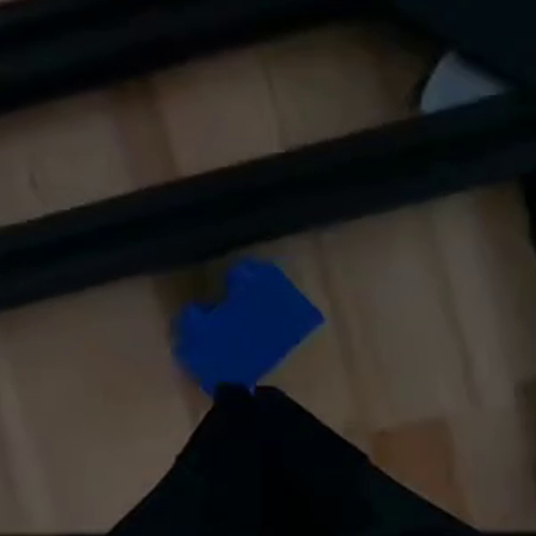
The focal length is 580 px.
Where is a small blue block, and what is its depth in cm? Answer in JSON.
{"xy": [244, 327], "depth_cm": 13.8}
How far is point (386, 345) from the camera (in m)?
0.166
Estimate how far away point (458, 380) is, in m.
0.166
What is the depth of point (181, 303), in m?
0.167
